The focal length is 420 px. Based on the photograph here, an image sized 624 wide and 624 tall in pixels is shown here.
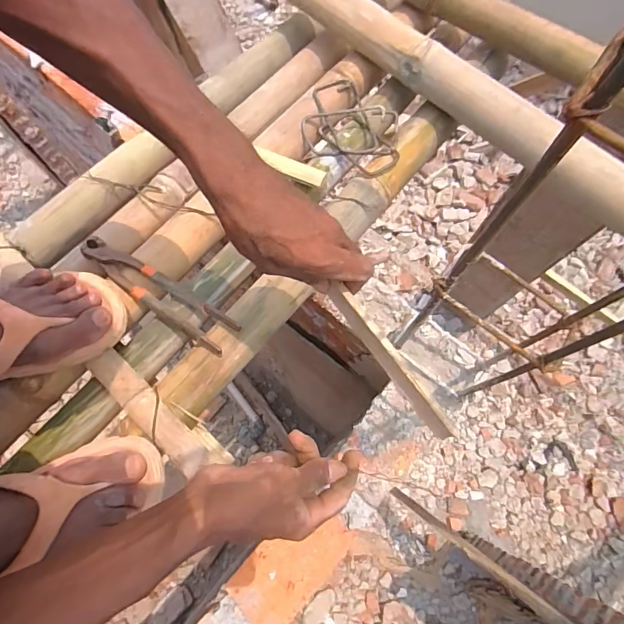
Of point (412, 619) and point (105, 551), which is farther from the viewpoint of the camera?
point (412, 619)

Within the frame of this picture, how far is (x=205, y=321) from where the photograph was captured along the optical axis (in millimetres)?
523

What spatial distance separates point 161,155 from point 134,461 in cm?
40.0

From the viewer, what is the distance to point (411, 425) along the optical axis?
1.770ft

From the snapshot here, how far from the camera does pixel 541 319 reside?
2.560 m

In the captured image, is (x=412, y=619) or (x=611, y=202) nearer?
(x=611, y=202)

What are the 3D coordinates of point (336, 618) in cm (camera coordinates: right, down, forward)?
(12.0, 147.7, 201.7)

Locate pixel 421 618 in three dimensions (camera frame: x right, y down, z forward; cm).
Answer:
(53.5, 148.9, 203.3)

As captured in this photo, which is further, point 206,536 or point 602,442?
point 602,442

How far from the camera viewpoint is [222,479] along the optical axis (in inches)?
13.37

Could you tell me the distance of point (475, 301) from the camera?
2264mm

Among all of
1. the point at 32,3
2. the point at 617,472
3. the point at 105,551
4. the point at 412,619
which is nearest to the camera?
the point at 32,3

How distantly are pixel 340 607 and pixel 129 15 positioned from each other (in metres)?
2.420

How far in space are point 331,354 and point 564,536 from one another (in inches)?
85.61

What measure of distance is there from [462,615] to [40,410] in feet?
7.598

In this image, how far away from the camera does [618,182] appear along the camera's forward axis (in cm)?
48.6

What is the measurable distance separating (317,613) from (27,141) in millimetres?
2736

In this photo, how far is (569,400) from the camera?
2340 mm

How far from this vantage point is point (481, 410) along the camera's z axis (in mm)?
2334

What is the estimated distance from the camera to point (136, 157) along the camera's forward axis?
57.9 centimetres

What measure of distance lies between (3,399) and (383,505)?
207.4 centimetres

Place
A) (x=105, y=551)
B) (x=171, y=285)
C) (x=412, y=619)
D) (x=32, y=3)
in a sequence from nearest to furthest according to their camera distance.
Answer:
(x=32, y=3)
(x=105, y=551)
(x=171, y=285)
(x=412, y=619)

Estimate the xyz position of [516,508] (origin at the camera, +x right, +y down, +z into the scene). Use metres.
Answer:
(1.078, 1.035, 2.202)
